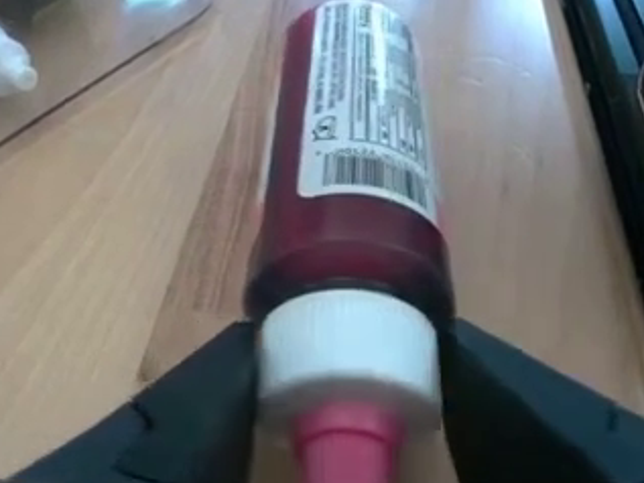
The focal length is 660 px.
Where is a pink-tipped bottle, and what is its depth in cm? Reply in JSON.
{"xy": [350, 281], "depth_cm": 9.8}
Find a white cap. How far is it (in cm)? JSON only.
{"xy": [346, 337], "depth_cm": 9.0}
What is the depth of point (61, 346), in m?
0.13
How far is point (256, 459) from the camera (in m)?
0.11
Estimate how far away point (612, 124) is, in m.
0.18
